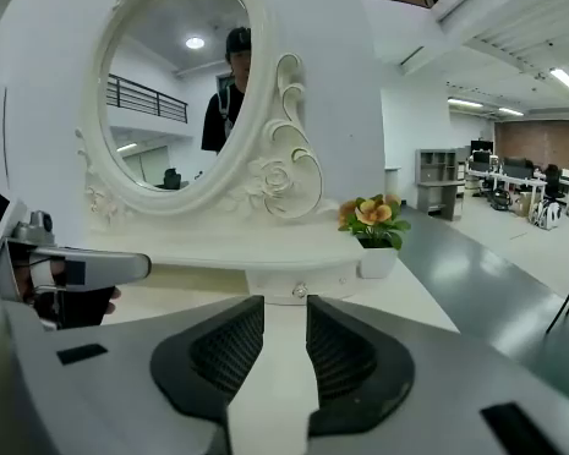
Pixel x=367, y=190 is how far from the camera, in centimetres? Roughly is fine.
It's roughly 37 cm from the lens.
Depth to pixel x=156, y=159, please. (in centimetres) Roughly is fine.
360 cm from the camera.
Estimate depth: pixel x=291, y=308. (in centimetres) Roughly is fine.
The camera is 28 cm from pixel x=291, y=308.
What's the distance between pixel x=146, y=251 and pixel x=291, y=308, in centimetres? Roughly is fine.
Around 29 cm, point to point.
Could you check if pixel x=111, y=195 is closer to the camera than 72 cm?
Yes
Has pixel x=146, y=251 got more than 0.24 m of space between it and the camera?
Yes
